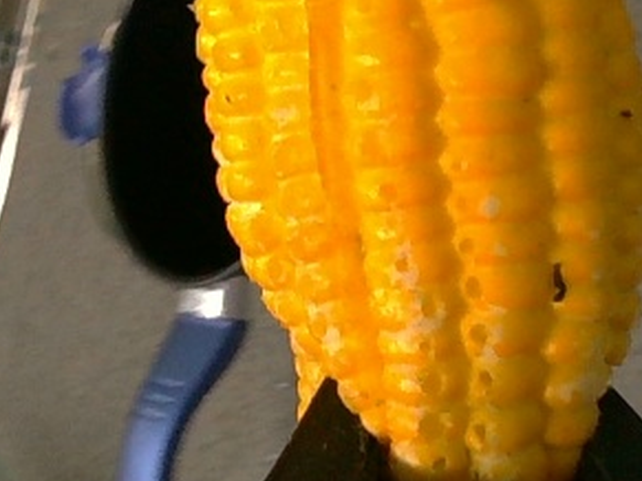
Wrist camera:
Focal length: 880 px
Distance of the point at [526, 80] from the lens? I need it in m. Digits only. 0.071
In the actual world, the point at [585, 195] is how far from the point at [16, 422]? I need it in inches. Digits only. 25.2
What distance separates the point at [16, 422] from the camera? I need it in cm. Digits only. 65.2
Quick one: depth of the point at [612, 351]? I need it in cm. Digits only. 7.8
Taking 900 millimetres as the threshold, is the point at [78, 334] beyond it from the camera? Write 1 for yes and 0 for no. 0
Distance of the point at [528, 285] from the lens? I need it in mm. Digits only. 73
